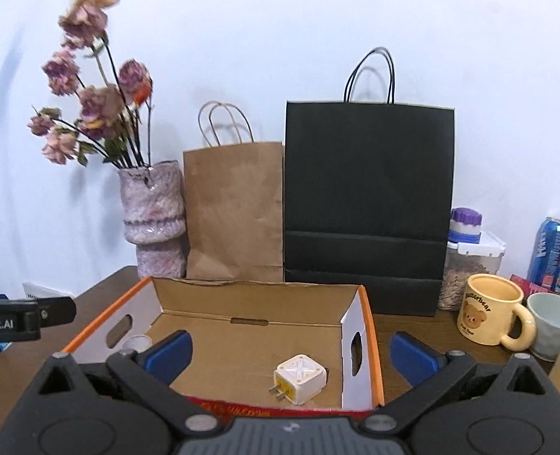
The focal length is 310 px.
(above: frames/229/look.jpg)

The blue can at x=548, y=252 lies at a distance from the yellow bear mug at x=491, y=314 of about 25.0 centimetres.
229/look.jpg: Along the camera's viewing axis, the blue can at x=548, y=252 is 41.3 centimetres out.
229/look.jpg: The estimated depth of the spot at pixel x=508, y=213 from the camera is 46.8 centimetres.
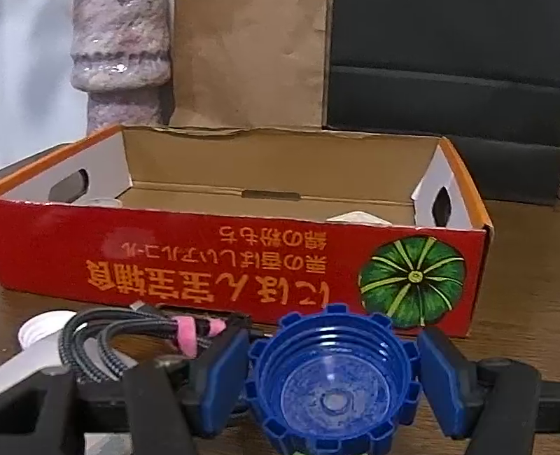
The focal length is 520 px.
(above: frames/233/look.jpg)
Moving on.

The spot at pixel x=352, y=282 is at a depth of 28.4 centimetres.
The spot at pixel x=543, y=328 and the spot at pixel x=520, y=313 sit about 2.1 centimetres from each other.
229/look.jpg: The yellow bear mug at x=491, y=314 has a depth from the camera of 33.2 centimetres.
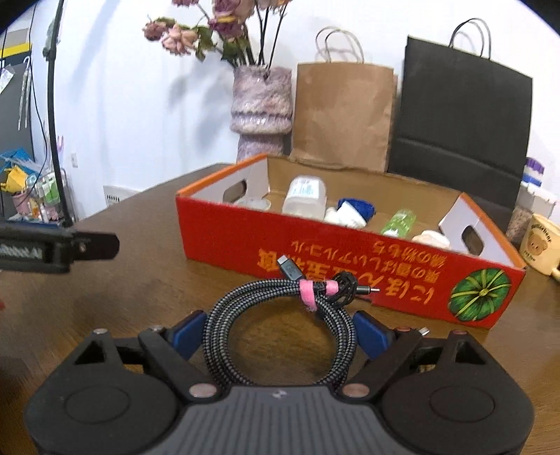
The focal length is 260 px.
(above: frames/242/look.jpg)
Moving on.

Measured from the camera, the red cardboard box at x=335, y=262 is 20.3 centimetres away.
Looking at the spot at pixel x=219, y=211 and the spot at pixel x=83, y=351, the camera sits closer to the spot at pixel x=83, y=351.
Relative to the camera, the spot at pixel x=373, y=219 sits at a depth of 37.4 centimetres.
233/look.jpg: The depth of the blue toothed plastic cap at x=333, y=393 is 13.4 centimetres.
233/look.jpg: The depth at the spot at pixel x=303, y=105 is 58.3 centimetres.
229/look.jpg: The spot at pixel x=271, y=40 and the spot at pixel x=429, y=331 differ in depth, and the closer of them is the spot at pixel x=429, y=331.
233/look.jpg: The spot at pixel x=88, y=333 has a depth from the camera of 20.3 centimetres.
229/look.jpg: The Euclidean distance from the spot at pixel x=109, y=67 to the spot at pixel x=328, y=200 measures 63.6 centimetres.
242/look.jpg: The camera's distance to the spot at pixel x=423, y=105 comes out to 33.6 centimetres.
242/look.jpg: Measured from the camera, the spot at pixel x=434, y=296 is 18.7 centimetres away.
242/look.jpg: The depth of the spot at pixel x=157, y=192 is 44.5 centimetres.
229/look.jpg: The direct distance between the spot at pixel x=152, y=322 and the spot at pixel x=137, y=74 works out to 39.0 centimetres.
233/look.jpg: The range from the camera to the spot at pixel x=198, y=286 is 30.4 centimetres.
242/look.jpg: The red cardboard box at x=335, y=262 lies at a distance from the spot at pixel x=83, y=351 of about 17.9 centimetres.
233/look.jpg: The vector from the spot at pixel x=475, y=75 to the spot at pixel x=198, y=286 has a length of 35.5 centimetres.
